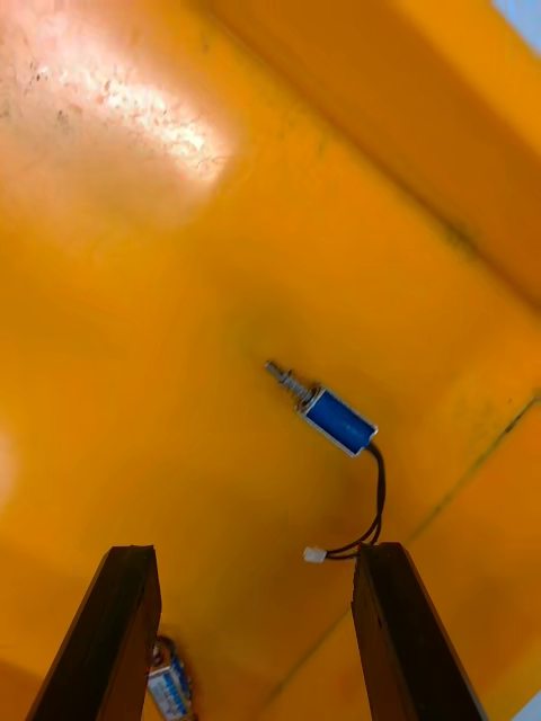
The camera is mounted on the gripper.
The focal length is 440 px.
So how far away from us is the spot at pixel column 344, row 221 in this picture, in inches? Estimated at 6.7 in.
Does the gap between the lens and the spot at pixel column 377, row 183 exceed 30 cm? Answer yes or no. No
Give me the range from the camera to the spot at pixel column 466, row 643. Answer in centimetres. Approximately 16.0 cm.
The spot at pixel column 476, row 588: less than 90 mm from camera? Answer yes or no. No
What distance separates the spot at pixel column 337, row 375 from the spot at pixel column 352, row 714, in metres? Close to 0.140 m.
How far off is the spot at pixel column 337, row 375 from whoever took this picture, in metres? Somewhere near 0.184 m.
